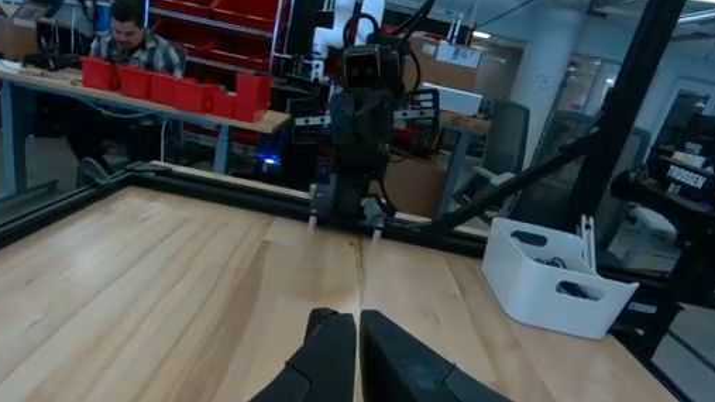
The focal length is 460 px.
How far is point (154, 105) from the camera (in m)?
2.186
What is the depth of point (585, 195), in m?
0.719
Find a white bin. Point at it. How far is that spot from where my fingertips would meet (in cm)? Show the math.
Where the fingertips would meet: at (364, 335), depth ~ 11.0 cm
White bin: at (526, 284), depth ~ 55.2 cm
Ahead = object depth - fingertip depth = 55.2 - 11.0 = 44.2 cm
Right of the fingertips ~ 23.8 cm
Down from the fingertips ~ 1.5 cm
Total distance = sqrt(ahead**2 + right**2 + down**2) = sqrt(44.2**2 + 23.8**2 + 1.5**2) = 50.2 cm
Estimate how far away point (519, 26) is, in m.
4.338
